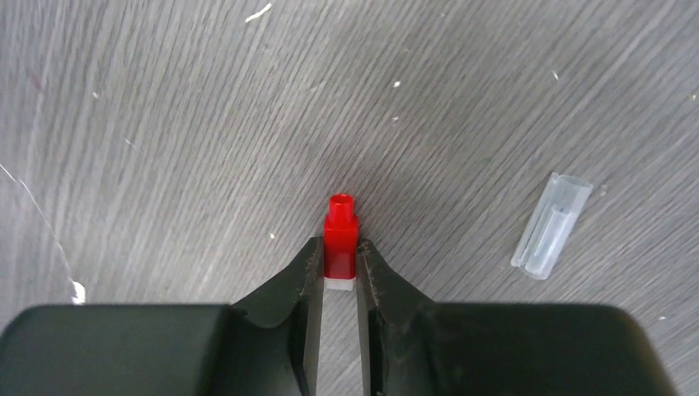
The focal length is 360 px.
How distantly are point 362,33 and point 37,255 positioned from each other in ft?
0.595

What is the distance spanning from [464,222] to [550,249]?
3.3cm

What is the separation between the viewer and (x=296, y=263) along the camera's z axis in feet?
0.372

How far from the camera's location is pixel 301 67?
0.397 ft

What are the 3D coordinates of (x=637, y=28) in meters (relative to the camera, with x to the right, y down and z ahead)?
(0.089, -0.053, 0.107)

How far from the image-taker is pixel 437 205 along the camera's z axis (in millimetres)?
139

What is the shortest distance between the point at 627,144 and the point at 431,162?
0.067 meters

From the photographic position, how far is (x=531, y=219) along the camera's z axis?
13.5 centimetres

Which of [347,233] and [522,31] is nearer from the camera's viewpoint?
[522,31]

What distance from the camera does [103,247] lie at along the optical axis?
0.163 meters

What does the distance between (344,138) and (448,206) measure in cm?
4.8

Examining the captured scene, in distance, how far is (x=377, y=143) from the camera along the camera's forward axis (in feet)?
0.427

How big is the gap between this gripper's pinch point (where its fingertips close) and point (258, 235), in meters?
0.034

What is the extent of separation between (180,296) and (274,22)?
132 mm

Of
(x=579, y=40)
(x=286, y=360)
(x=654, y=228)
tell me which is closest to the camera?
(x=286, y=360)

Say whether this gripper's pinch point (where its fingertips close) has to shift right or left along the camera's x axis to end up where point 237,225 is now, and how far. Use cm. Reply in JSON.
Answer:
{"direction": "left", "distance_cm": 4.3}

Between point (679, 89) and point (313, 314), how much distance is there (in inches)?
5.32

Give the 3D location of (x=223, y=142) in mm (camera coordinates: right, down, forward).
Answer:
(-46, -23, 135)

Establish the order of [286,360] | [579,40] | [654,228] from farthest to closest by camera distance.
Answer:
[654,228] > [579,40] > [286,360]

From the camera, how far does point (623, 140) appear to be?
0.122m

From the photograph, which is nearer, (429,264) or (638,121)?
(638,121)

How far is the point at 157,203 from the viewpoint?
150mm

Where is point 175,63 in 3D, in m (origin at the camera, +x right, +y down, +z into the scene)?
(-0.060, -0.049, 0.124)

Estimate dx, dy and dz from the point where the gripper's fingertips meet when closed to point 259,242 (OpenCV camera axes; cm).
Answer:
(-3.4, -0.1, 0.5)

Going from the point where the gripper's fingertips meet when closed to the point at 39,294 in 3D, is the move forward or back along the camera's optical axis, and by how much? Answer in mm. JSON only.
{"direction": "forward", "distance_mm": 32}

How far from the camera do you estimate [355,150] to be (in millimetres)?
132
